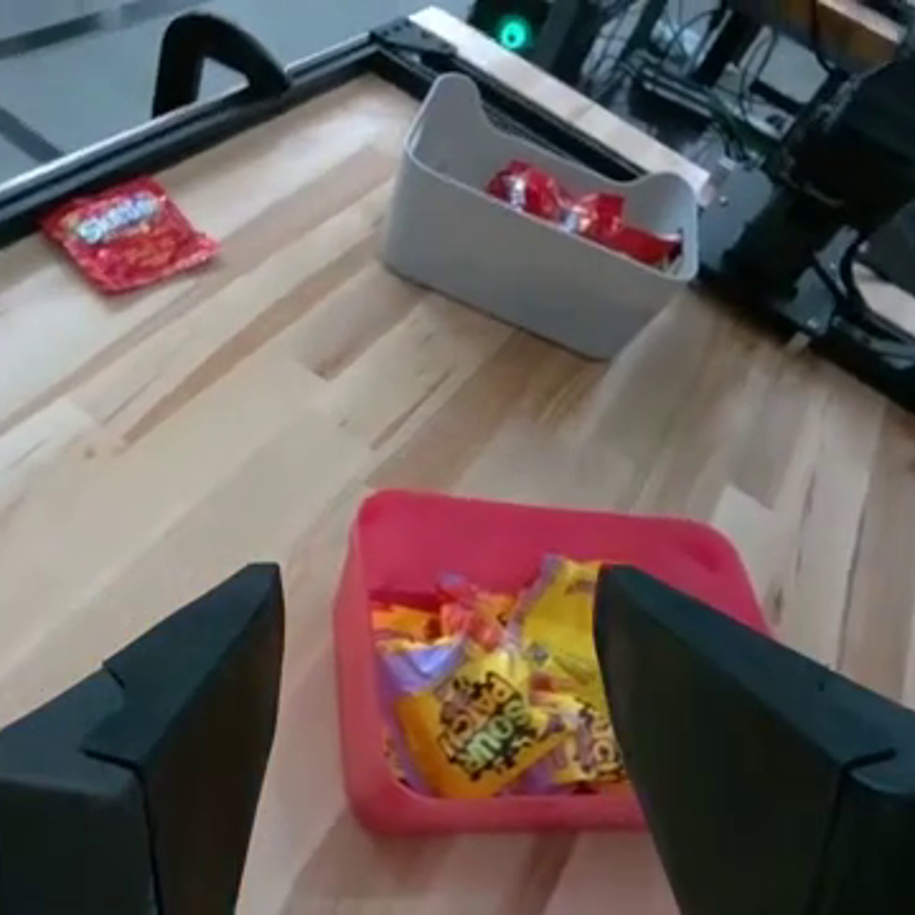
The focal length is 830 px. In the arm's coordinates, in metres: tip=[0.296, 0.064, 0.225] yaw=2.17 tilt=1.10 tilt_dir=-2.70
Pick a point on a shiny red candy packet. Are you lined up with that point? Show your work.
Shiny red candy packet: pixel (123, 230)
Where the gripper would land, going straight down: below the image
Error right in the image ≈ -0.100 m
Error up in the image ≈ 0.361 m
Image right, in the arm's axes = (cos(yaw), sin(yaw)) = (cos(2.17), sin(2.17)) = (-0.564, 0.826)
Image up, in the arm's axes = (-sin(yaw), cos(yaw)) = (-0.826, -0.564)
Move = error right × image right + error up × image up = -0.100 × (-0.564, 0.826) + 0.361 × (-0.826, -0.564) = (-0.242, -0.286) m
Goal = tip + move = (0.296, 0.064) + (-0.242, -0.286) = (0.054, -0.222) m
Length of the move = √((-0.242)² + (-0.286)²) = 0.375 m
Lined up (within 0.02 m)? 0.375 ≥ 0.02, so no
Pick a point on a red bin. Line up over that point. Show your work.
Red bin: pixel (428, 535)
Where the gripper would land, going straight down: below the image
Error right in the image ≈ 0.069 m
Error up in the image ≈ 0.160 m
Image right, in the arm's axes = (cos(yaw), sin(yaw)) = (cos(2.17), sin(2.17)) = (-0.564, 0.826)
Image up, in the arm's axes = (-sin(yaw), cos(yaw)) = (-0.826, -0.564)
Move = error right × image right + error up × image up = 0.069 × (-0.564, 0.826) + 0.160 × (-0.826, -0.564) = (-0.171, -0.033) m
Goal = tip + move = (0.296, 0.064) + (-0.171, -0.033) = (0.125, 0.031) m
Length of the move = √((-0.171)² + (-0.033)²) = 0.174 m
Lined up already (within 0.02 m)? 0.174 ≥ 0.02, so no
